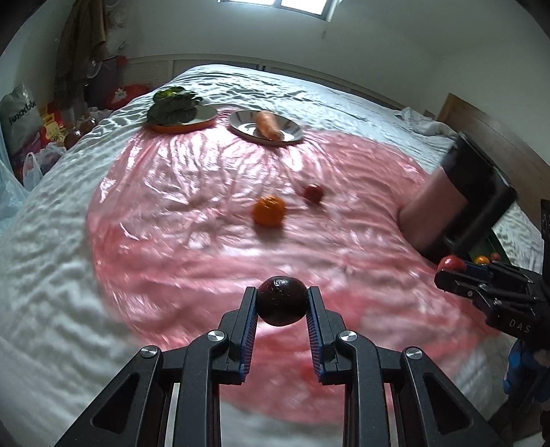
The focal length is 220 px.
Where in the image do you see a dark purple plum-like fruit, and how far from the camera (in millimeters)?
(281, 300), 102 millimeters

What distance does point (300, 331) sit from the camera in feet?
0.599

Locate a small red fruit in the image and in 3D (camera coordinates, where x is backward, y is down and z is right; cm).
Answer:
(312, 192), at (-34.1, -4.8, 5.8)

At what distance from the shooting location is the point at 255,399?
0.134m

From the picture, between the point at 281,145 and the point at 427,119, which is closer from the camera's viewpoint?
the point at 281,145

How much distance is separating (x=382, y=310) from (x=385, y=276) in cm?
5.6

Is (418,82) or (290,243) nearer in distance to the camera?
(290,243)

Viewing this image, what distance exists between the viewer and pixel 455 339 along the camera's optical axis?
0.194m

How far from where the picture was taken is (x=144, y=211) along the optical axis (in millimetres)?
252

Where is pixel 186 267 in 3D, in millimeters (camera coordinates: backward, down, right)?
(-214, 45, -91)

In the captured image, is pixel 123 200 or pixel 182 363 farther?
pixel 123 200

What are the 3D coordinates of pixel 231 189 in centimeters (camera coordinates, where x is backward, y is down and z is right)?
(-32.2, -5.0, -6.5)

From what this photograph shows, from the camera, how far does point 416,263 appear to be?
0.303m

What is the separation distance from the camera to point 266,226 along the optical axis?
29.7cm

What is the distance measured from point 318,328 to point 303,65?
2127 millimetres

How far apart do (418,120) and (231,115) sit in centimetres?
137.9

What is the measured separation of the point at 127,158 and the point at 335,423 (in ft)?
1.485

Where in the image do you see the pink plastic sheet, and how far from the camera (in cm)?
(192, 194), 29.3 cm

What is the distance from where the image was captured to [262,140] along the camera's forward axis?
45.2 centimetres

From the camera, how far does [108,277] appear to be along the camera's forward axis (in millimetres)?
178
